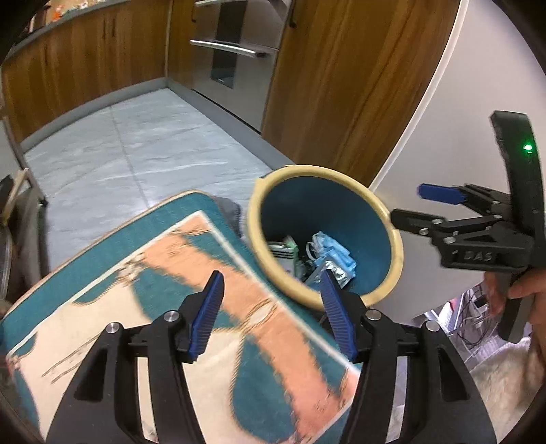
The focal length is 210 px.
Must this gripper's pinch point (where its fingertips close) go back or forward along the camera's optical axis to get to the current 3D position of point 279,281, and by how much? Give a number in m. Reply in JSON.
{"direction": "forward", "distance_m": 0.102}

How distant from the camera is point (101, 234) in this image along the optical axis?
469 mm

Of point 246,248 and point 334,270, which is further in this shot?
point 334,270

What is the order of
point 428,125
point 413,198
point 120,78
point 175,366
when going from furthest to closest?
point 120,78 > point 413,198 > point 428,125 > point 175,366

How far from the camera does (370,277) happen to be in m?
0.34

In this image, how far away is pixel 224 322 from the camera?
0.716 feet

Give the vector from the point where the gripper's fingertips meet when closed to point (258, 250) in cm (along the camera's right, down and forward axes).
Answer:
(-1.3, -0.3, 11.8)

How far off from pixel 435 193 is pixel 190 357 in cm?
25.7

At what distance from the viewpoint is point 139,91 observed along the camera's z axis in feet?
3.35

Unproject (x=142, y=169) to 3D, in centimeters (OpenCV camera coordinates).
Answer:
(-46.8, -20.1, 64.6)

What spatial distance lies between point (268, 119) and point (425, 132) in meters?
0.51

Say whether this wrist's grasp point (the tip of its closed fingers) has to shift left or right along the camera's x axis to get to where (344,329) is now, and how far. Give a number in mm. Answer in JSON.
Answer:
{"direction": "right", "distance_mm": 30}

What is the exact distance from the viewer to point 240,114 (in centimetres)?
73.2

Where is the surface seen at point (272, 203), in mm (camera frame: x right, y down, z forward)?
(3, -36, 350)

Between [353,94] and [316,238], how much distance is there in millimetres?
351

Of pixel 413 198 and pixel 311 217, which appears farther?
pixel 311 217

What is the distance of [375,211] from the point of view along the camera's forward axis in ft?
1.17

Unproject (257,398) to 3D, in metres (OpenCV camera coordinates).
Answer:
(-0.014, 0.189, 0.171)

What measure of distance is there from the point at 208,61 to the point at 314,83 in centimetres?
58.9

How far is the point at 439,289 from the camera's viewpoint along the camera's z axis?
323 millimetres

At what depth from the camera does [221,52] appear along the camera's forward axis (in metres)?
0.61

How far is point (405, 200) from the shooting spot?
1.054 feet

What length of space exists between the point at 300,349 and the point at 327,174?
0.30 m

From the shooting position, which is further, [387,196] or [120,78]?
[120,78]

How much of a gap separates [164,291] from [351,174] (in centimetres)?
49.3

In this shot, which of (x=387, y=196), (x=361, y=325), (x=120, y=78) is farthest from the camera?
(x=120, y=78)

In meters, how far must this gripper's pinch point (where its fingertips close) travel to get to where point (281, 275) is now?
0.11
